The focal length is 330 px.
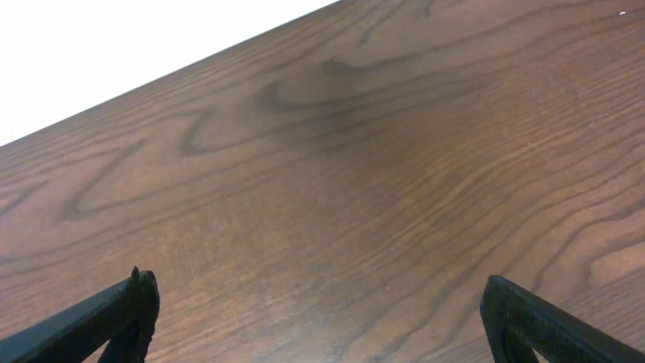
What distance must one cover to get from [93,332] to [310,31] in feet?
1.130

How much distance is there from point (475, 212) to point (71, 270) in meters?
0.379

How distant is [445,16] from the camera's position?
1.111ft

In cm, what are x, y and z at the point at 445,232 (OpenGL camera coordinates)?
(10.9, -4.5, -28.1)

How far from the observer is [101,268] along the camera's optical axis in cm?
30.7

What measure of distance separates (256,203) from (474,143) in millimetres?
209

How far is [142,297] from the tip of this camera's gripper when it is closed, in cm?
4.8

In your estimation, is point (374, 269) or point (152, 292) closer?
point (152, 292)

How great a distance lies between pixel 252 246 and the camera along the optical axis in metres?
0.297

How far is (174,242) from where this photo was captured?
0.306 metres

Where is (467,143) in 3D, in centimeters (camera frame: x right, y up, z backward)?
(13.6, 3.3, -30.0)

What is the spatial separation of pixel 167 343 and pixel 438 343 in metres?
0.229

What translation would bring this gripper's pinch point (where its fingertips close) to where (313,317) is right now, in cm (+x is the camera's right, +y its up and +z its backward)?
(-0.4, -8.1, -18.0)

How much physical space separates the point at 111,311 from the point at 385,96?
294mm

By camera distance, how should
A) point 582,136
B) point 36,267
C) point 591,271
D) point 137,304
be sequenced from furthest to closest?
point 36,267 → point 582,136 → point 591,271 → point 137,304

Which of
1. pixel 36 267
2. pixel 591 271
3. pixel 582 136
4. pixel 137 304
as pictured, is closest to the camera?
pixel 137 304

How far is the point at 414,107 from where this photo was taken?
12.41 inches

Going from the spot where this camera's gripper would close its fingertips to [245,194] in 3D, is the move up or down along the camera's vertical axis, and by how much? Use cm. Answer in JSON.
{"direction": "up", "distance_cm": 2.2}

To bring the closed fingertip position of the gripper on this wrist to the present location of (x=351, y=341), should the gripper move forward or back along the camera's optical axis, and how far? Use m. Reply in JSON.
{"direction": "forward", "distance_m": 0.172}

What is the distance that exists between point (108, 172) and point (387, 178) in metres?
0.281

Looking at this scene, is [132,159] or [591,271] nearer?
[591,271]

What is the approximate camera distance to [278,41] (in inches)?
13.90

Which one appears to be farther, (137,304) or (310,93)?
(310,93)

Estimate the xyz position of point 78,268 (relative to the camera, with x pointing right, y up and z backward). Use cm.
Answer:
(-23.1, -8.5, -31.0)

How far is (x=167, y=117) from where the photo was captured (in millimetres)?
343

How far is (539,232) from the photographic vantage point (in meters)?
0.272

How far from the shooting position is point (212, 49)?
1.174ft
